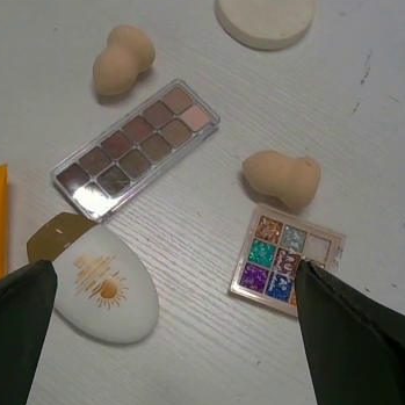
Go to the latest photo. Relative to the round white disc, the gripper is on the left.
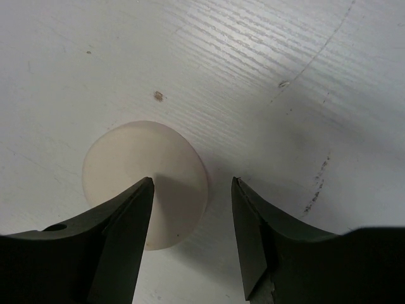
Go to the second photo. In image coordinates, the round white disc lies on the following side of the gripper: left.
